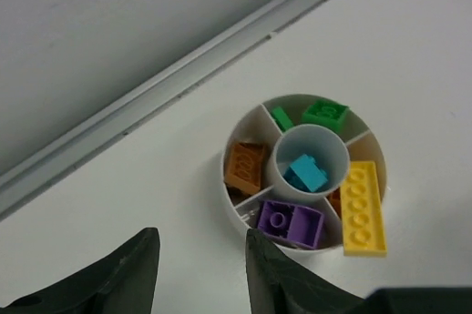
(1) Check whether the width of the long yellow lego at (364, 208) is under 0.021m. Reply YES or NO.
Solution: NO
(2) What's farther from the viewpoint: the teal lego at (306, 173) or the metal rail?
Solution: metal rail
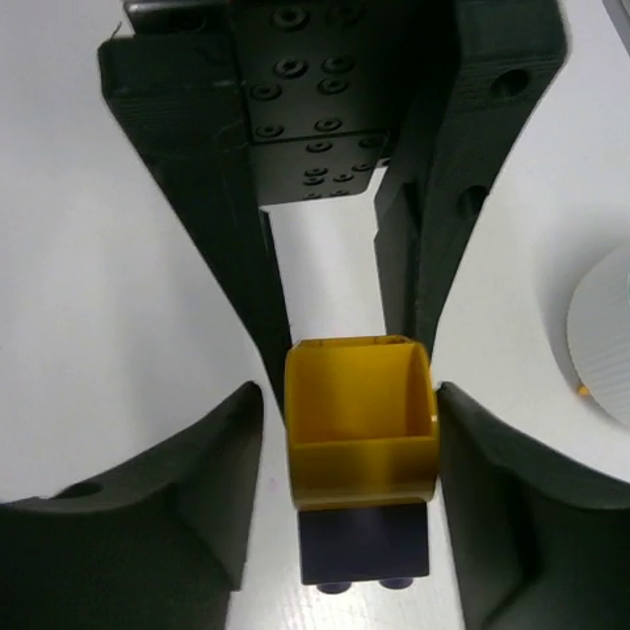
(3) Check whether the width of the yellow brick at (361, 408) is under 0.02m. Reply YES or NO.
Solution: NO
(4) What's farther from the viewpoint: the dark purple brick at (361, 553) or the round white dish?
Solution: round white dish
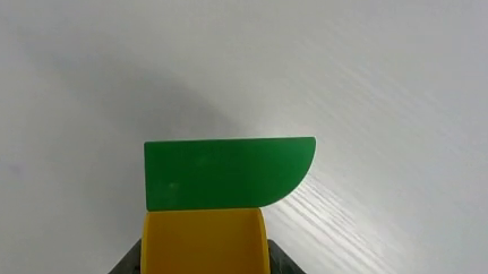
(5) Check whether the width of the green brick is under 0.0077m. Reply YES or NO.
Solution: NO
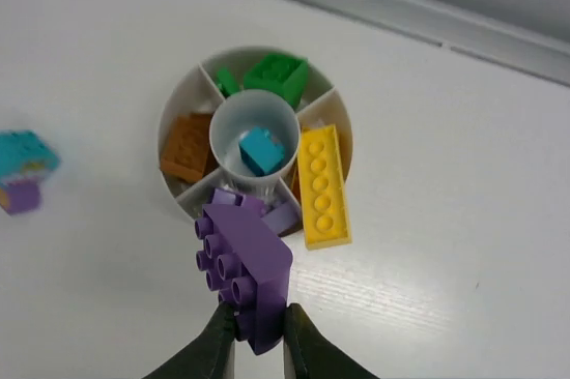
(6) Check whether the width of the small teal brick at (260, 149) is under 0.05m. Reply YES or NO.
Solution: YES
